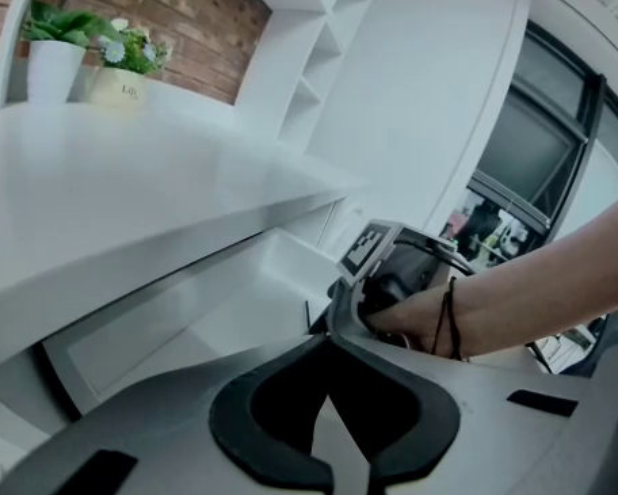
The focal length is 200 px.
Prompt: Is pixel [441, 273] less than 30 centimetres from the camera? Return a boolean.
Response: True

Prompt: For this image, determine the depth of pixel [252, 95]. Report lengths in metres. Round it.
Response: 0.63 metres.

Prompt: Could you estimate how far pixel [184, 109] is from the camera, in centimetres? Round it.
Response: 50 centimetres.

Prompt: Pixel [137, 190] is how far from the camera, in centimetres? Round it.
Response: 7 centimetres.

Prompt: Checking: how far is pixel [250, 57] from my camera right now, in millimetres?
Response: 651 millimetres.

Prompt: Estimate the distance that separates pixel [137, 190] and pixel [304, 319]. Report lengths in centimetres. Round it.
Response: 29 centimetres.

